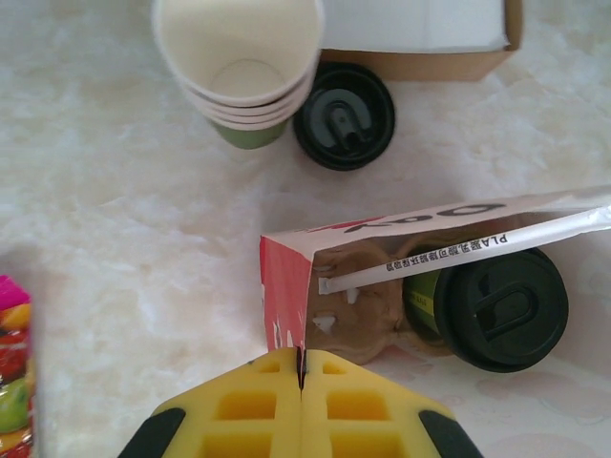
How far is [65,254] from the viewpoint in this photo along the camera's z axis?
0.331m

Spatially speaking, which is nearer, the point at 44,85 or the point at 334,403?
the point at 334,403

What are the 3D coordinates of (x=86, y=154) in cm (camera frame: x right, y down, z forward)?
(-19.2, -7.0, 33.6)

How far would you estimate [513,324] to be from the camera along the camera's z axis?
0.680 feet

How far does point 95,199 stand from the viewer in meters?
0.335

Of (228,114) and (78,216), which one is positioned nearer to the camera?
(228,114)

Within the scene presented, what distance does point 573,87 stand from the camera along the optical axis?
38.3cm

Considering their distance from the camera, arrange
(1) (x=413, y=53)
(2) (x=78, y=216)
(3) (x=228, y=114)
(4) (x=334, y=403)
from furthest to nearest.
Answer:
(2) (x=78, y=216) → (1) (x=413, y=53) → (3) (x=228, y=114) → (4) (x=334, y=403)

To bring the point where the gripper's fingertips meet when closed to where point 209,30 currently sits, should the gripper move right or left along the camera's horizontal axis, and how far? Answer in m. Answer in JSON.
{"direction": "left", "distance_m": 0.060}

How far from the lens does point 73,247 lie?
0.332m

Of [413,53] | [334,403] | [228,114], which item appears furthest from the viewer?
[413,53]

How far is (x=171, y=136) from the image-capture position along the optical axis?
1.128 feet

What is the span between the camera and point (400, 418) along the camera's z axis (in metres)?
0.062

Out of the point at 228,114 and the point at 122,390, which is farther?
the point at 122,390

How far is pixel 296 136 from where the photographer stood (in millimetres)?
327

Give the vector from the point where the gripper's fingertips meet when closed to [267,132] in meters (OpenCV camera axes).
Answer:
(-0.025, -0.110, 0.192)

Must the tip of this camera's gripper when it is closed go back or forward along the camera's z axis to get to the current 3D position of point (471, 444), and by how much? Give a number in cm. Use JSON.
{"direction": "back", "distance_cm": 3.8}

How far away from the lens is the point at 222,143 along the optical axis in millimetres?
348

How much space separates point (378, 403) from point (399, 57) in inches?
12.35

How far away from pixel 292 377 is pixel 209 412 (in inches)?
0.73

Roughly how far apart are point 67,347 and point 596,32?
60.3 cm

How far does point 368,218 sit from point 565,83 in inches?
9.94

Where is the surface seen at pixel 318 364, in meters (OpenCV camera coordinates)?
(0.004, 0.029, 0.083)

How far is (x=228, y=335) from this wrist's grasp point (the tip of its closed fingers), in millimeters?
262

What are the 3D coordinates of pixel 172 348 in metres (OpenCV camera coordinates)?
(-0.114, 0.105, 0.336)

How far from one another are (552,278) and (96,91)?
384 mm

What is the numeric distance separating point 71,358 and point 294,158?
26.8 centimetres
